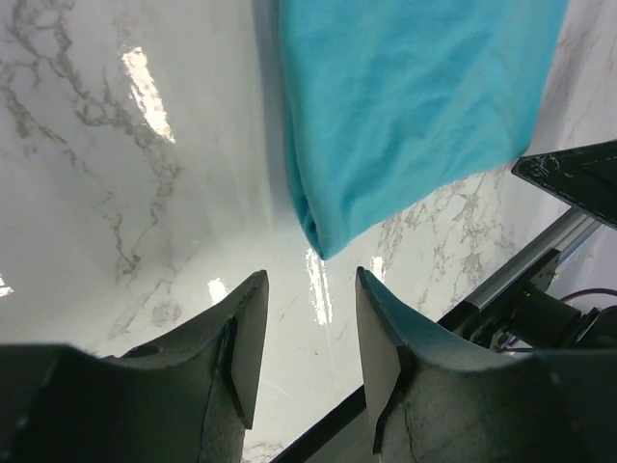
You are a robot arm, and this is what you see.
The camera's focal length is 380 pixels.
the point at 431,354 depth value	72 millimeters.
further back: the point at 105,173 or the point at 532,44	The point at 532,44.
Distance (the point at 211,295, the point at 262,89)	93 millimeters.
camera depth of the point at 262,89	147 millimeters.
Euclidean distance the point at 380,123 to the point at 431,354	119 millimeters.
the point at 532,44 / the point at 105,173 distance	250 millimeters.
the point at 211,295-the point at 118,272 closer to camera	The point at 118,272.
